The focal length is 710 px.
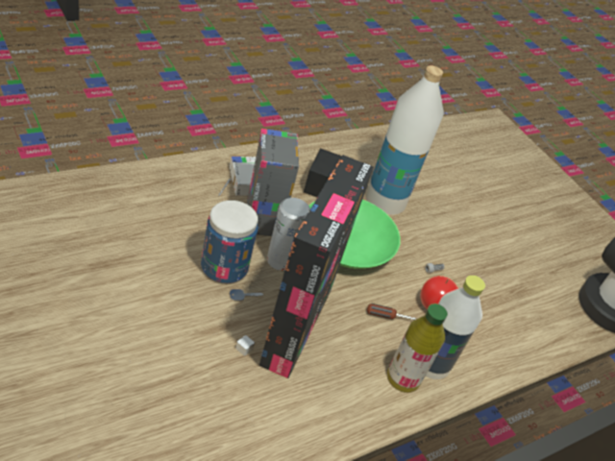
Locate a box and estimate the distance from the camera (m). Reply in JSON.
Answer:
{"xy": [273, 177], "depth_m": 1.207}

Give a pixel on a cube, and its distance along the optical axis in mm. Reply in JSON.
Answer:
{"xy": [245, 345], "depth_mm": 1096}

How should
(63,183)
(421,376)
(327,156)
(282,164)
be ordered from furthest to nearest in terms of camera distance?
(327,156) > (63,183) > (282,164) > (421,376)

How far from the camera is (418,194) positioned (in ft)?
4.885

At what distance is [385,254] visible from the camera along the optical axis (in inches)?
51.23

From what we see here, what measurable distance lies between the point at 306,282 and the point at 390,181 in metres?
0.480

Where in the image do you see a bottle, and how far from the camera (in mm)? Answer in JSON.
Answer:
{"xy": [418, 350], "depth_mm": 1043}

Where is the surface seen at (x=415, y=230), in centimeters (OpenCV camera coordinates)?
(21.6, -0.1, 140.4)

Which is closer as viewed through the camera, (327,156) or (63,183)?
(63,183)

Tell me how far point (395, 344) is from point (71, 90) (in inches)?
73.24

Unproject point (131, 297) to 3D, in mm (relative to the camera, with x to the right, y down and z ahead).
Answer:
(-280, 106, 1142)

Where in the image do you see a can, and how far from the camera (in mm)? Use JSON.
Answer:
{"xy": [285, 230], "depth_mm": 1179}

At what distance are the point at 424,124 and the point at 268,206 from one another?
31.8cm

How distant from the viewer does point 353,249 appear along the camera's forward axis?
4.334ft

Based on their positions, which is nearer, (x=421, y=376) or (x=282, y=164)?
(x=421, y=376)

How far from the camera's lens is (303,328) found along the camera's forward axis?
100.6cm

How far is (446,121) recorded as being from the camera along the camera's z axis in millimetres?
1721

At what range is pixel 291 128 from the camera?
2711mm

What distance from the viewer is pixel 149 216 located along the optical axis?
4.197 feet

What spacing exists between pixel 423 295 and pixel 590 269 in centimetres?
43.1

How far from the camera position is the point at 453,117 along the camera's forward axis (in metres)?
1.741
